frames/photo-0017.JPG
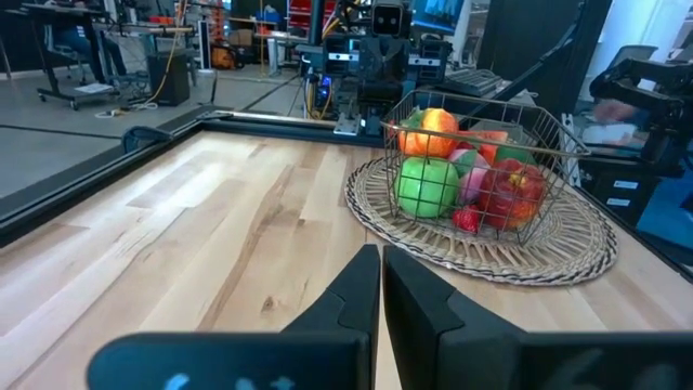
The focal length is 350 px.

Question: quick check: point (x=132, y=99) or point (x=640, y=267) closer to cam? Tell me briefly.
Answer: Should be point (x=640, y=267).

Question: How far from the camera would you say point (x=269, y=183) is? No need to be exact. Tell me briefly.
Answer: 40 centimeters.

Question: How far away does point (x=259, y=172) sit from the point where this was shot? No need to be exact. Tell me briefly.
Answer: Maybe 42 centimeters.

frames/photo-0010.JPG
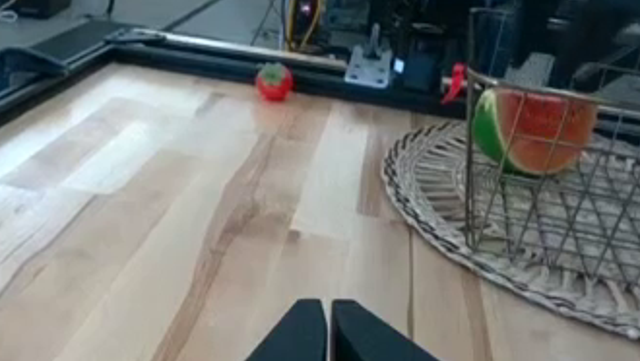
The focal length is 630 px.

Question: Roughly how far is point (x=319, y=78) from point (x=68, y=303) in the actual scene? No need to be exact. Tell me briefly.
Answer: Roughly 33 centimeters.

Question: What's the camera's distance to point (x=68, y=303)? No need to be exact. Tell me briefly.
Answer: That's 28 centimeters.

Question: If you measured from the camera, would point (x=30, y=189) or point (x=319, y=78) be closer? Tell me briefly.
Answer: It looks like point (x=30, y=189) is nearer.

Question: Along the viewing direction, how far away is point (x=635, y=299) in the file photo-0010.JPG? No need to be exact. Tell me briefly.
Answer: The depth is 36 centimeters.

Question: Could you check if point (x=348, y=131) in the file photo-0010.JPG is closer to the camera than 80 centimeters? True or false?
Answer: true

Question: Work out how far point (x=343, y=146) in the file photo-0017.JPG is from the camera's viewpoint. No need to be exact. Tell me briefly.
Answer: I'd say 51 centimeters.

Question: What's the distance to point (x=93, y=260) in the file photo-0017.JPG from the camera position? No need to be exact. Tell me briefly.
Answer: Estimated at 28 centimeters.

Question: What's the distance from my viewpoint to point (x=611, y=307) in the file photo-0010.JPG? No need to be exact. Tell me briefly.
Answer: It's roughly 35 centimeters from the lens.

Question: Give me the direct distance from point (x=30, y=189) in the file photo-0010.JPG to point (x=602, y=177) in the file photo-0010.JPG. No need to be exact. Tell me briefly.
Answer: They're about 41 centimeters apart.

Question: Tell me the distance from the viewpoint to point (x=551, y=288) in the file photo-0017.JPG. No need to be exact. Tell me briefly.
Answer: Point (x=551, y=288) in the file photo-0017.JPG sits about 30 centimeters away.

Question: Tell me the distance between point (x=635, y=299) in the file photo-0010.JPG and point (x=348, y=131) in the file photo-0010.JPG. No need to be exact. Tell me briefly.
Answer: Somewhere around 22 centimeters.

